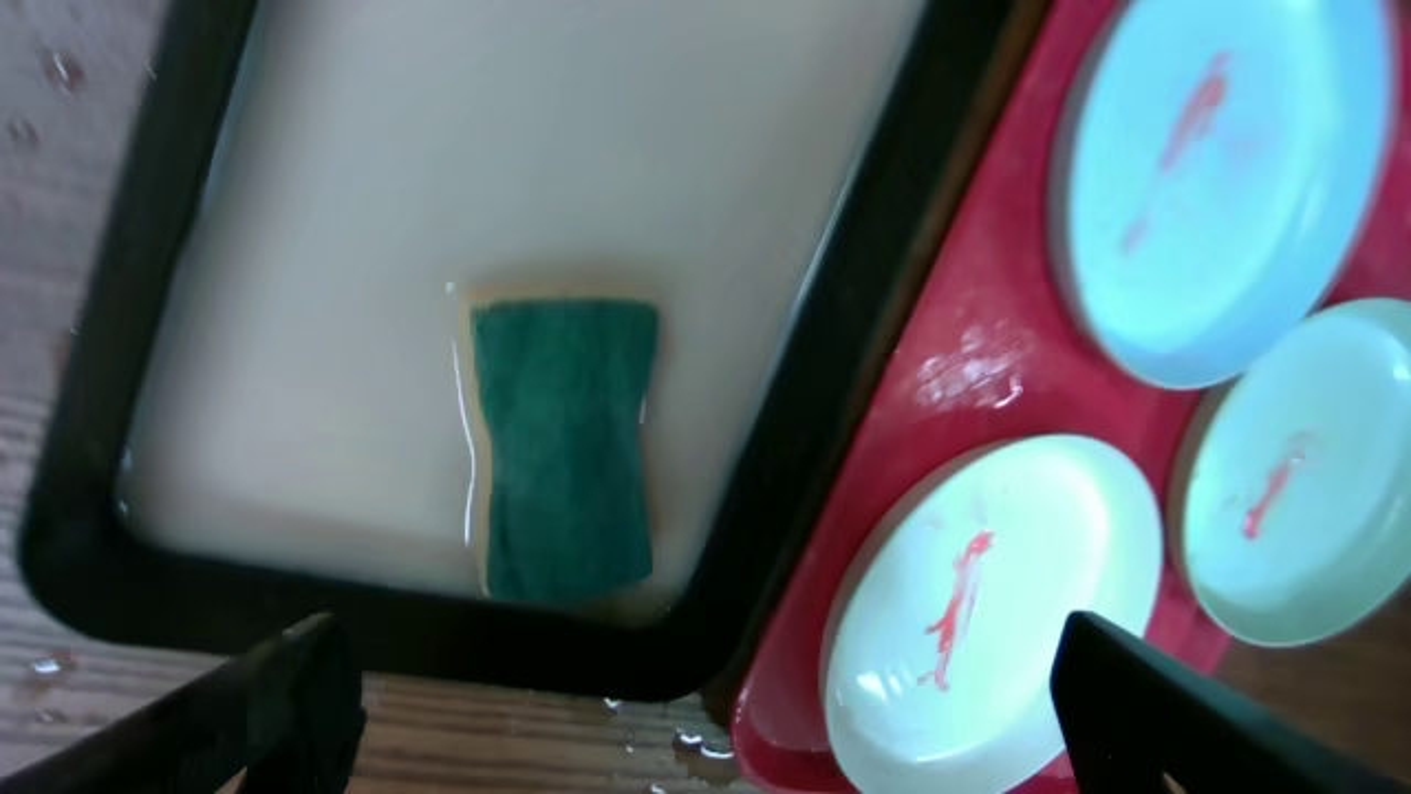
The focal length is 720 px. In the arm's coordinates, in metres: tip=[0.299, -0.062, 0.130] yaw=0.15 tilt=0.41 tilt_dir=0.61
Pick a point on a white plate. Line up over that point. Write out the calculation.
White plate: pixel (995, 618)
Spot straight below the gripper: (538, 396)
Offset right in the picture ≈ 0.204 m
Offset up in the picture ≈ -0.129 m
Picture right, in the arm's axes = (cos(yaw), sin(yaw)) = (cos(0.15), sin(0.15)) = (0.989, 0.149)
Picture up, in the arm's axes = (-sin(yaw), cos(yaw)) = (-0.149, 0.989)
Move = offset right * picture right + offset up * picture up = 0.204 * (0.989, 0.149) + (-0.129) * (-0.149, 0.989) = (0.221, -0.097) m
Target = tip + move = (0.299, -0.062) + (0.221, -0.097) = (0.520, -0.159) m
Length of the move = sqrt(0.221^2 + (-0.097)^2) = 0.241 m
Lined up before moving (within 0.02 m)? 0.241 >= 0.02, so no
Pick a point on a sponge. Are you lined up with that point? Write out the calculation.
Sponge: pixel (565, 448)
Spot straight below the gripper: (538, 396)
Offset right in the picture ≈ 0.008 m
Offset up in the picture ≈ -0.016 m
Picture right, in the arm's axes = (cos(yaw), sin(yaw)) = (cos(0.15), sin(0.15)) = (0.989, 0.149)
Picture up, in the arm's axes = (-sin(yaw), cos(yaw)) = (-0.149, 0.989)
Move = offset right * picture right + offset up * picture up = 0.008 * (0.989, 0.149) + (-0.016) * (-0.149, 0.989) = (0.010, -0.015) m
Target = tip + move = (0.299, -0.062) + (0.010, -0.015) = (0.309, -0.077) m
Length of the move = sqrt(0.010^2 + (-0.015)^2) = 0.018 m
Lined up (within 0.02 m)? 0.018 < 0.02, so yes
